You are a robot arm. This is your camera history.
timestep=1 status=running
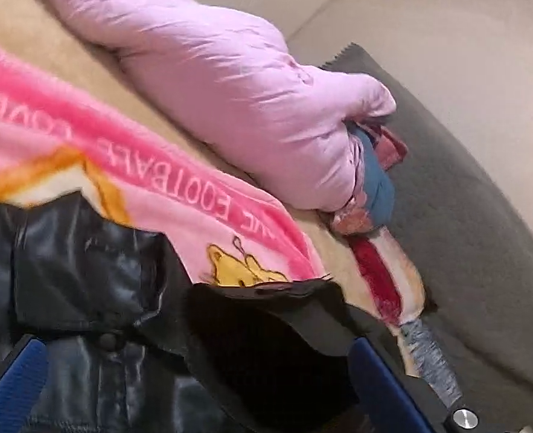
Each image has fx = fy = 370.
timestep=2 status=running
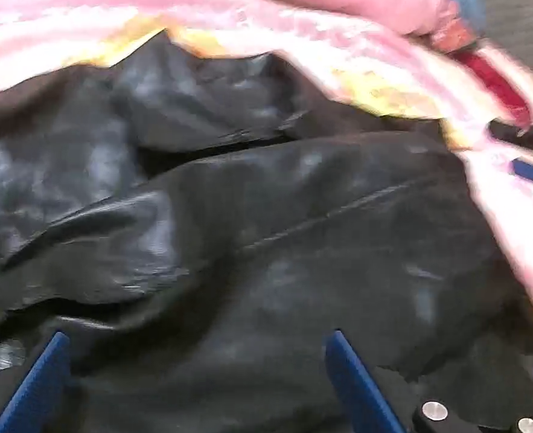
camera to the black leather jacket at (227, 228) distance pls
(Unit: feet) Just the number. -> 0.6
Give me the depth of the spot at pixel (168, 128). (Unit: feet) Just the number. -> 0.8
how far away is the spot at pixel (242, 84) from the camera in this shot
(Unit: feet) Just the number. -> 1.0
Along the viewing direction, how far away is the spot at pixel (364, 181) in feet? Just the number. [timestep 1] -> 3.6
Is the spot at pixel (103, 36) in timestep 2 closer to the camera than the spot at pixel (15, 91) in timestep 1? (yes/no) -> Yes
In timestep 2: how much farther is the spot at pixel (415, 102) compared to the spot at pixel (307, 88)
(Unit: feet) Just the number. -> 0.6
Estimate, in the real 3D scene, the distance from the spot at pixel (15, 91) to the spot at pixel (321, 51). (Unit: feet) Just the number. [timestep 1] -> 7.9
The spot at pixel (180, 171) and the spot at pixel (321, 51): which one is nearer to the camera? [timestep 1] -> spot at pixel (180, 171)
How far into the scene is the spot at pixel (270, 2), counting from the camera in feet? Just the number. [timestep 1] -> 8.0
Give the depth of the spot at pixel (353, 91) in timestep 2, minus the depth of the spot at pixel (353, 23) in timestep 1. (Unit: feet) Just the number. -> -6.3
